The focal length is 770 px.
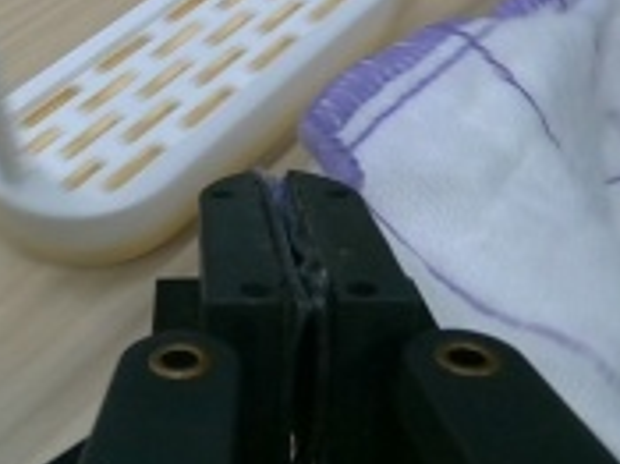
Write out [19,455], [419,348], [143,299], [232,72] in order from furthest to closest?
[232,72], [143,299], [19,455], [419,348]

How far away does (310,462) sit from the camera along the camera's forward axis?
86mm

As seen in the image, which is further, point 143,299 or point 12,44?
point 12,44

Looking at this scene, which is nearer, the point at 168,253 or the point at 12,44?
the point at 168,253

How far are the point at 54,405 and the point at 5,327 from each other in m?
0.026

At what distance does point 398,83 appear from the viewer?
0.663 ft

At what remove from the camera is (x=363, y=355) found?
0.081 meters

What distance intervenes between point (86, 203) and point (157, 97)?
0.176 feet

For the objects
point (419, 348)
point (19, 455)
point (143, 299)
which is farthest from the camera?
point (143, 299)

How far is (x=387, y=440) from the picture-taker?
0.082 meters

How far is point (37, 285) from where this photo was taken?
20.3 cm

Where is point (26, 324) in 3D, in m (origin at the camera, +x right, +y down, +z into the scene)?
(-0.075, 0.024, 0.197)

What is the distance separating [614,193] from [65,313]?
0.534ft

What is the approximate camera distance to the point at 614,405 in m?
0.180

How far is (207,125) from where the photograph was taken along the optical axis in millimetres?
209

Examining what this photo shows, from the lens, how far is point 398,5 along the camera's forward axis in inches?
10.33

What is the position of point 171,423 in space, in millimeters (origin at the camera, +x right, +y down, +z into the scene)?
(-12, 16, 63)

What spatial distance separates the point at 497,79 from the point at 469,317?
0.066 meters

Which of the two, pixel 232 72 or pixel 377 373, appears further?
pixel 232 72

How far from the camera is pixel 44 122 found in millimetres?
220

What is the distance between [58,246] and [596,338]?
0.135 meters

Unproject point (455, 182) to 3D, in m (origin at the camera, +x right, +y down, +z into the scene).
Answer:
(0.035, -0.012, 0.193)
